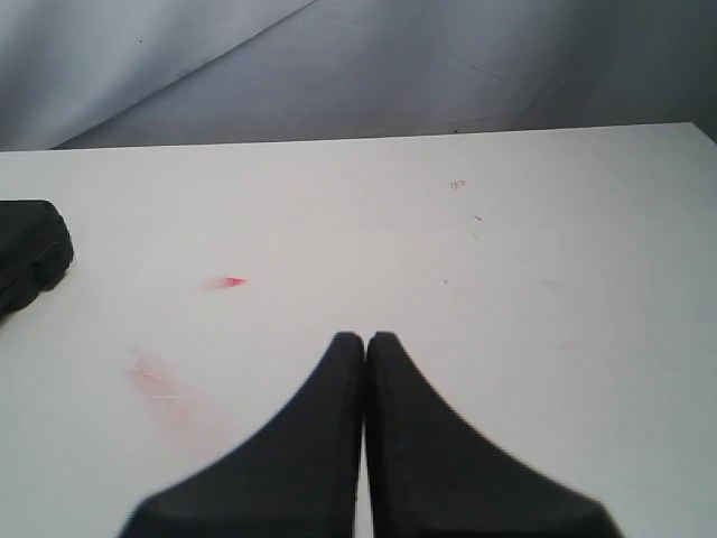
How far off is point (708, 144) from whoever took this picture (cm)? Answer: 60.6 cm.
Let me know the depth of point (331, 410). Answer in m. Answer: 0.083 m.
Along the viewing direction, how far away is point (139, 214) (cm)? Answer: 56.5 cm.
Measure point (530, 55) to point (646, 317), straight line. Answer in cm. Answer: 62.2 cm.
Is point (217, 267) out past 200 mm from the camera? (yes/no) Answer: Yes.
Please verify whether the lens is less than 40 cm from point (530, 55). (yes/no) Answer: No.
